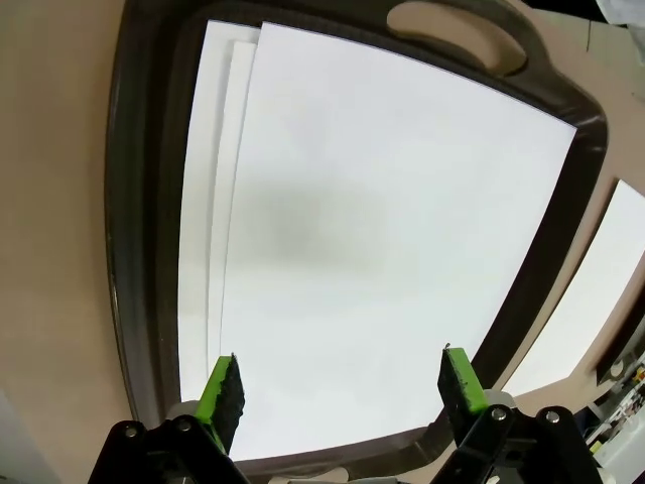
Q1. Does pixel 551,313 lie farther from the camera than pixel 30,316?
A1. Yep

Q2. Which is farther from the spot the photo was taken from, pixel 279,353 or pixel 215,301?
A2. pixel 279,353

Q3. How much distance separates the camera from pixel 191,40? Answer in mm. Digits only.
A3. 117

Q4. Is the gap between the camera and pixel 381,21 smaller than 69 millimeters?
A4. Nope

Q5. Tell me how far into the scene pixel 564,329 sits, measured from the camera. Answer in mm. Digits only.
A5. 365

